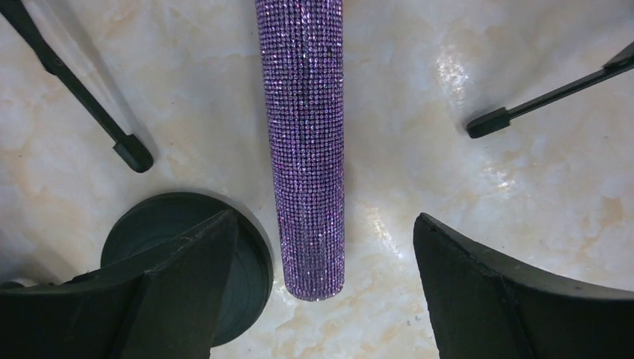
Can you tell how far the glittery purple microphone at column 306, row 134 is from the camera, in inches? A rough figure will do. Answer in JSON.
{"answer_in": 6}
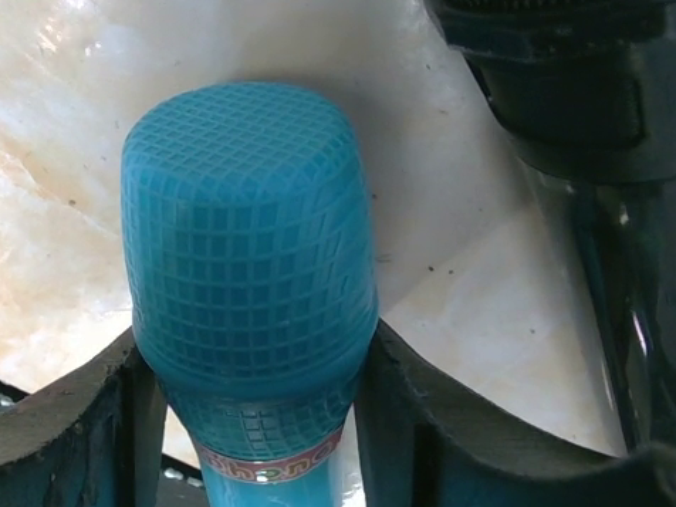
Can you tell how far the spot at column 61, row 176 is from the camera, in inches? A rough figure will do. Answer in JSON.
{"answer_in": 5}
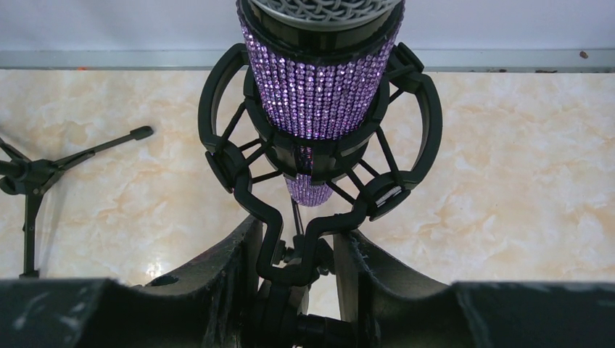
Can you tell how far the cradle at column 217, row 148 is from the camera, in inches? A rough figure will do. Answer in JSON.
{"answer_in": 5}
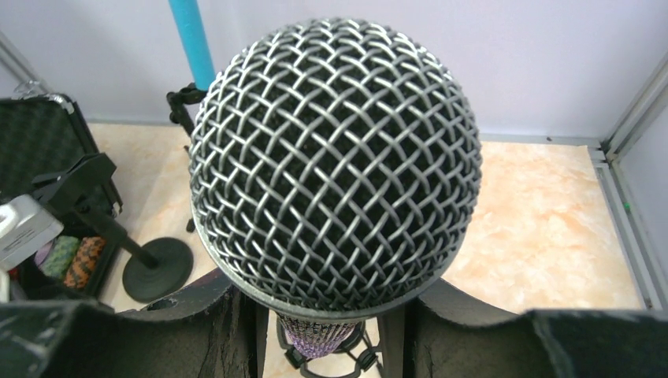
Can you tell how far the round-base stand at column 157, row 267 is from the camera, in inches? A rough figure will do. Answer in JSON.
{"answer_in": 21}
